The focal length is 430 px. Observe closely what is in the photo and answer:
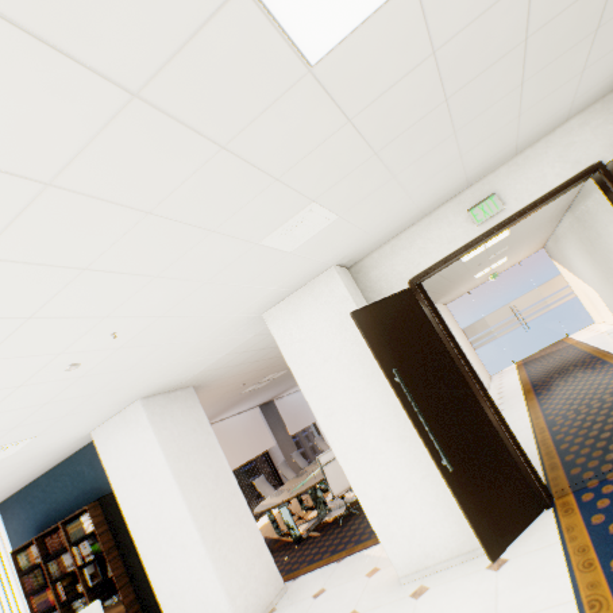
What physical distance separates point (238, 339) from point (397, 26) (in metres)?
3.97

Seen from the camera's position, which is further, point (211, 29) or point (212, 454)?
point (212, 454)

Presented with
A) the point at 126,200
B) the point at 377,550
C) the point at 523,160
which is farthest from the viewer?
the point at 377,550

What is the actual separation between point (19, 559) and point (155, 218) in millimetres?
6773

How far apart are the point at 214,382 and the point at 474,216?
4.69m

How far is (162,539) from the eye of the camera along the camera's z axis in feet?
17.4

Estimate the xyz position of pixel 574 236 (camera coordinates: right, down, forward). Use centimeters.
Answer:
(638, -165, 994)

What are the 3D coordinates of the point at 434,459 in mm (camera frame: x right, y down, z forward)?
(1136, 1355, 3753)

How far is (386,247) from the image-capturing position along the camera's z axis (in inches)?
181

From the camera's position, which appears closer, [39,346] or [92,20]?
[92,20]

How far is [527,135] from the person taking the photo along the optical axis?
374 cm

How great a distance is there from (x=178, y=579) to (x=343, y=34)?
5793mm

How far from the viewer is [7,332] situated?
8.29 ft

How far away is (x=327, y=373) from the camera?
4427 mm

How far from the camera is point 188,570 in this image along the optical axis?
5137mm

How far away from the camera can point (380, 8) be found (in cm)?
167

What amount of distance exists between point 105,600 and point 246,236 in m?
5.54

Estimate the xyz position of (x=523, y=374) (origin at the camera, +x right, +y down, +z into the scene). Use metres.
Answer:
(6.04, 1.90, 11.68)

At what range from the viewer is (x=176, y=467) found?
5.34m

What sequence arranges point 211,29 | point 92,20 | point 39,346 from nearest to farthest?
point 92,20, point 211,29, point 39,346

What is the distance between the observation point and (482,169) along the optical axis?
397cm

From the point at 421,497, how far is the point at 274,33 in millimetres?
3900

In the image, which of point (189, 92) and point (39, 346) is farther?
point (39, 346)
